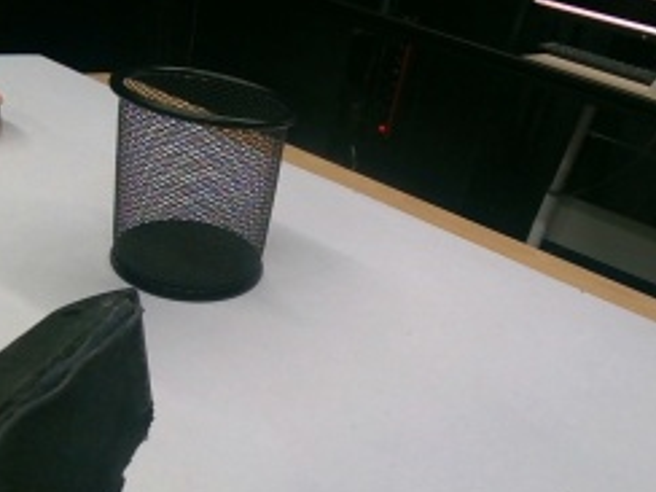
distance from camera to the surface at (x=289, y=63) (m) = 1.68
the surface at (x=638, y=399) depth value (m) = 0.31
the surface at (x=76, y=216) compared to the surface at (x=200, y=275), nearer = surface at (x=200, y=275)
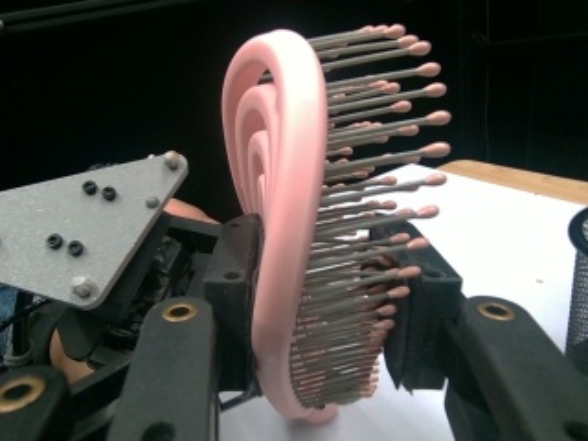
distance from camera to the surface at (x=166, y=254) (m) = 0.17
the surface at (x=568, y=120) depth value (m) = 1.38
the surface at (x=35, y=282) compared to the surface at (x=465, y=32), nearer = surface at (x=35, y=282)
